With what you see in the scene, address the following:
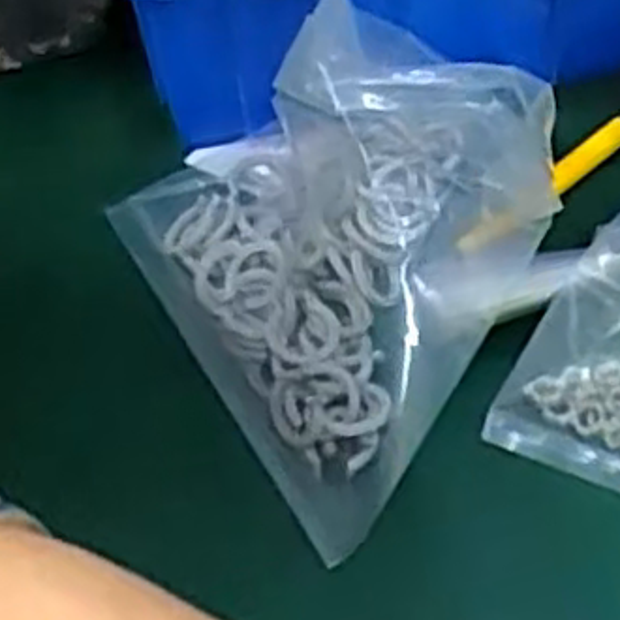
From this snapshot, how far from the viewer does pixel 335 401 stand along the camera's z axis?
13.54 inches

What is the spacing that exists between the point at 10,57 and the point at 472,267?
0.697 ft

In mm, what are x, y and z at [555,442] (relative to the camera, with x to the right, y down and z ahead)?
(69, 37, 335)

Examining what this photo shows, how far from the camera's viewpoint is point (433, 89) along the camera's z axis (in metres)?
0.308

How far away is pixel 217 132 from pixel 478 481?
0.518ft

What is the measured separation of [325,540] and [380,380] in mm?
50

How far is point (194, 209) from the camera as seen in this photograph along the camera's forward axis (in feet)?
1.293

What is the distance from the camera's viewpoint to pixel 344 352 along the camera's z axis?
0.351m

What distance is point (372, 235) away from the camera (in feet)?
1.204

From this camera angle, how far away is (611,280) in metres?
0.344

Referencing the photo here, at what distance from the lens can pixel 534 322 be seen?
34.6cm

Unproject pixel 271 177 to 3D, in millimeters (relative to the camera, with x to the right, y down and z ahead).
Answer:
(-13, -45, 402)

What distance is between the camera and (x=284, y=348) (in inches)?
13.86

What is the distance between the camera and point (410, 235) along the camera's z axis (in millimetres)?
369

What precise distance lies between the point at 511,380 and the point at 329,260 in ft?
0.220

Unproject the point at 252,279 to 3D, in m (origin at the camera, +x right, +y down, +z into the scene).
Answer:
(-0.017, -0.010, 0.361)
